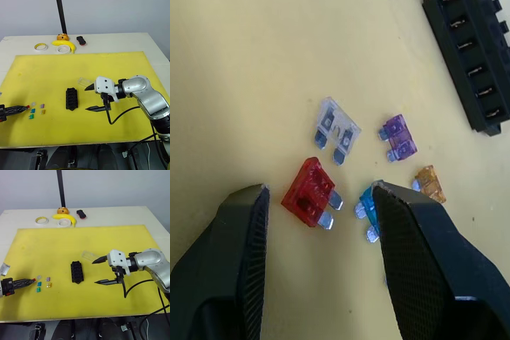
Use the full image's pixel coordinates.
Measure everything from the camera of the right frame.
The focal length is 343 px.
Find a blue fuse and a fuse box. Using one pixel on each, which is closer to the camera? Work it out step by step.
Blue fuse: pixel (367, 207), depth ≈ 12.5 cm
Fuse box: pixel (477, 53), depth ≈ 21.4 cm
Depths: 12.5 < 21.4
Closer to the camera: blue fuse
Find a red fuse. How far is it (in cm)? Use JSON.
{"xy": [310, 192], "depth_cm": 10.6}
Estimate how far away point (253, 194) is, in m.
0.085
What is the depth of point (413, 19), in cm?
20.9
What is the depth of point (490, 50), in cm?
21.2
